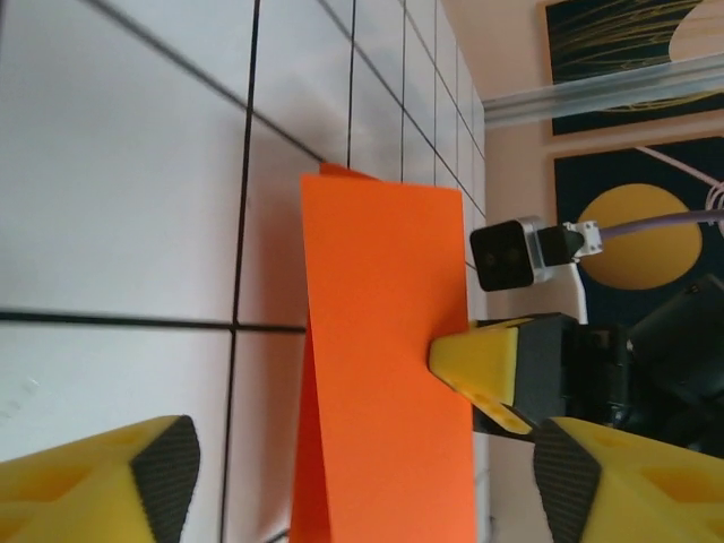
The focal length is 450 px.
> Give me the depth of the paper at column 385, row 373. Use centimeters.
19.2 cm
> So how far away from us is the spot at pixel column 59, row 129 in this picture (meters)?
0.129 m
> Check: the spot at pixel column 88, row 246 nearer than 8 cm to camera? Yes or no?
no
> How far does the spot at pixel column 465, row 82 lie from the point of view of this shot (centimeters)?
64.2 cm
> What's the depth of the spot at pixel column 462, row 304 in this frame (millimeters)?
218 mm
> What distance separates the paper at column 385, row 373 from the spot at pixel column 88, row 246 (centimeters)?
12.1 cm
